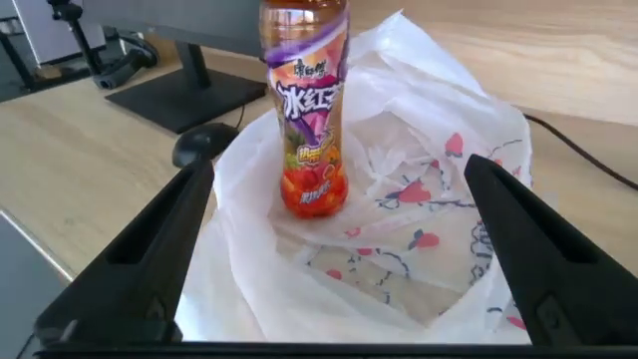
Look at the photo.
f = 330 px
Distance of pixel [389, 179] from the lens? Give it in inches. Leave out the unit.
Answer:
11.2
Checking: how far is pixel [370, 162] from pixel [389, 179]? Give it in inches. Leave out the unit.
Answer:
1.0
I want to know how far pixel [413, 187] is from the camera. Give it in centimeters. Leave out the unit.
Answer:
27.5
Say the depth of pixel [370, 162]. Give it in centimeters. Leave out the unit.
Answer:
29.8
